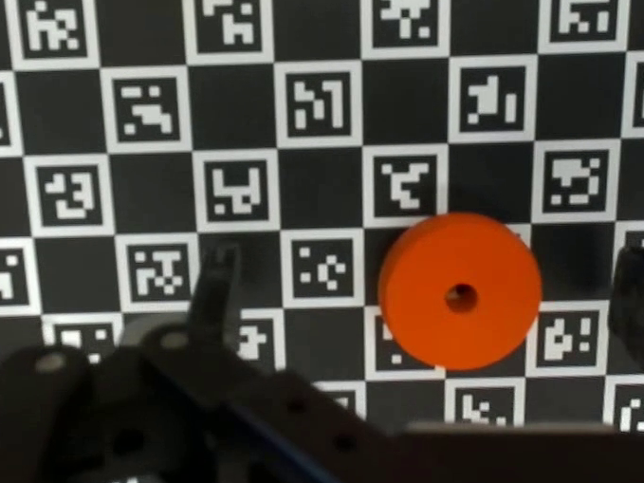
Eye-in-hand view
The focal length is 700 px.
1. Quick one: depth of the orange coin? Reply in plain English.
The distance from the camera to the orange coin is 6 inches.
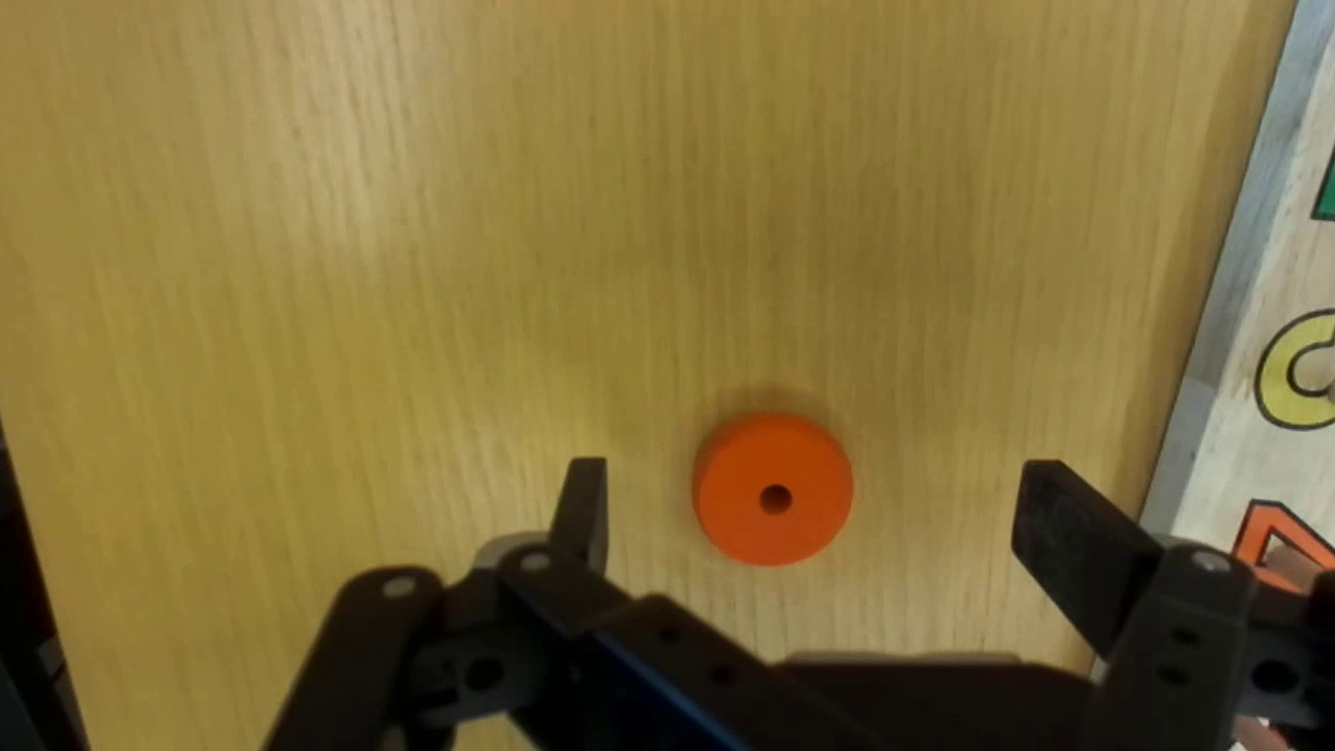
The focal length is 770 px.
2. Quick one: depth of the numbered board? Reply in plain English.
The distance from the camera to the numbered board is 6 inches.
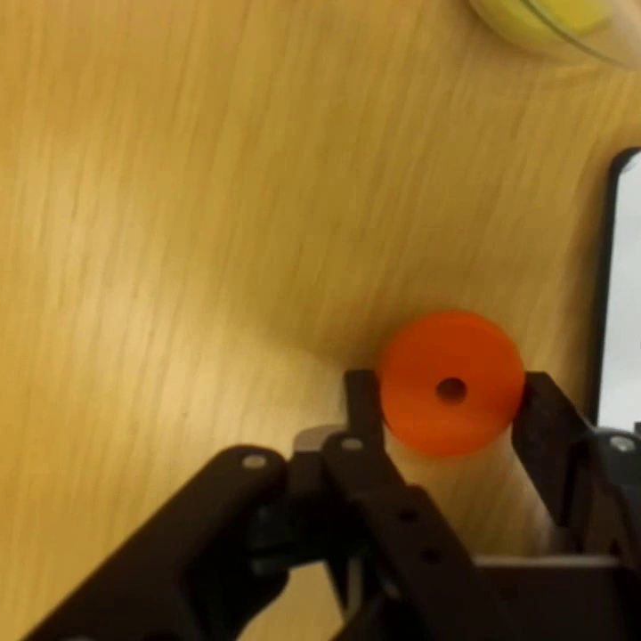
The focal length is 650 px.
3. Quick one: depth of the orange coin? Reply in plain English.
The distance from the camera to the orange coin is 6 inches.
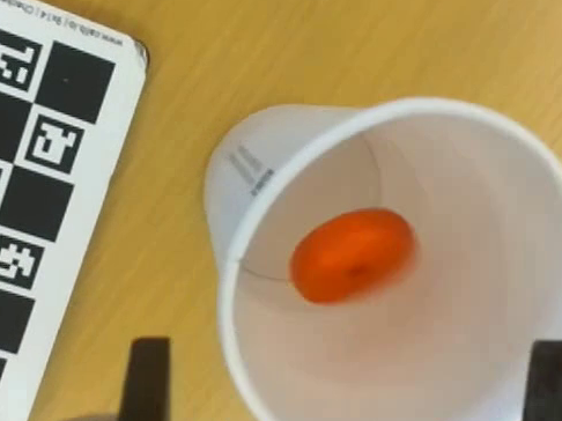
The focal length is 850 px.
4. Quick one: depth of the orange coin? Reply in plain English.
The distance from the camera to the orange coin is 11 inches.
